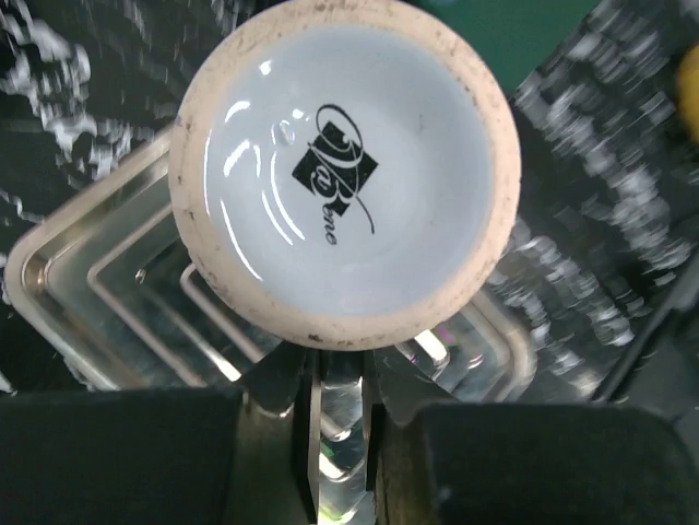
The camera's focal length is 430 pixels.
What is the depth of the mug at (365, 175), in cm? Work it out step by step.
Actual size ≈ 6.5 cm
Endpoints: (168, 175), (519, 175)
Size in the image = 519 - 168 = 351 px
Distance = focal length × actual size / size in the image = 430 × 6.5 / 351 = 8.0 cm
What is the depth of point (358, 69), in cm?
7.7
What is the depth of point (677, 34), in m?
0.48
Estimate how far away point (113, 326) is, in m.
0.30
